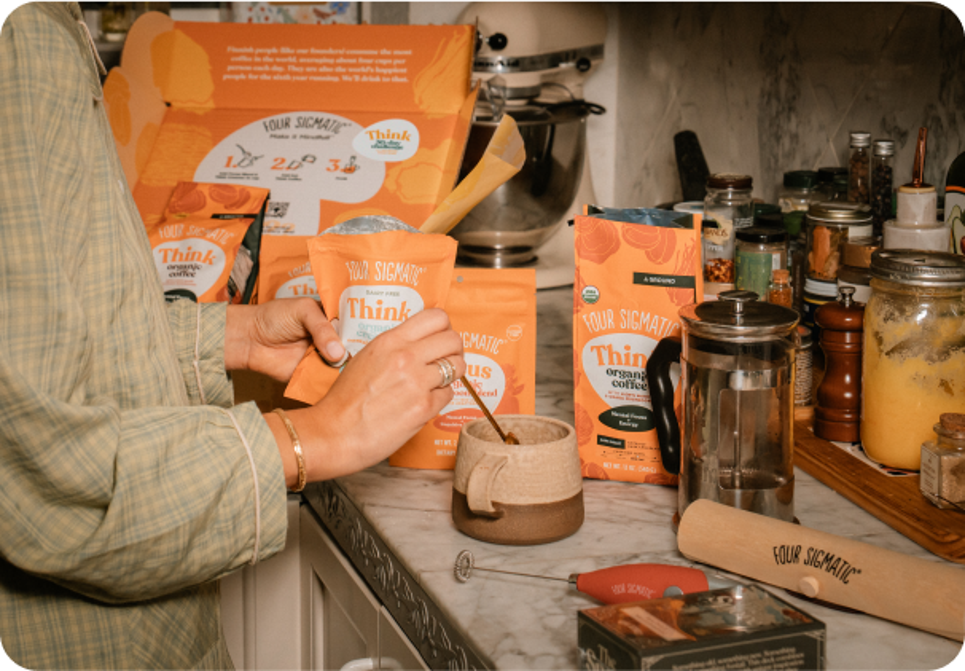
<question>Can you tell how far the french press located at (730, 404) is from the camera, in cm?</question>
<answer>The z-distance from the camera to the french press located at (730, 404) is 121.1 cm.</answer>
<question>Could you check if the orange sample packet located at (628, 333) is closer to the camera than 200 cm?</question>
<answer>Yes.</answer>
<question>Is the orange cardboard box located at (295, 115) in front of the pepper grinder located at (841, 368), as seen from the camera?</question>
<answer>No.</answer>
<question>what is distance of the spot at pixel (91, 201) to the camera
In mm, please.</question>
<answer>From the viewpoint of this photo, the spot at pixel (91, 201) is 1038 mm away.</answer>
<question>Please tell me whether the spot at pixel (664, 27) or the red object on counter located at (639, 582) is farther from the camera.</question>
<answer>Between the red object on counter located at (639, 582) and the spot at pixel (664, 27), the one that lies farther from the camera is the spot at pixel (664, 27).</answer>
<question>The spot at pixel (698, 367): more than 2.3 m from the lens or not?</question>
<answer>No.</answer>
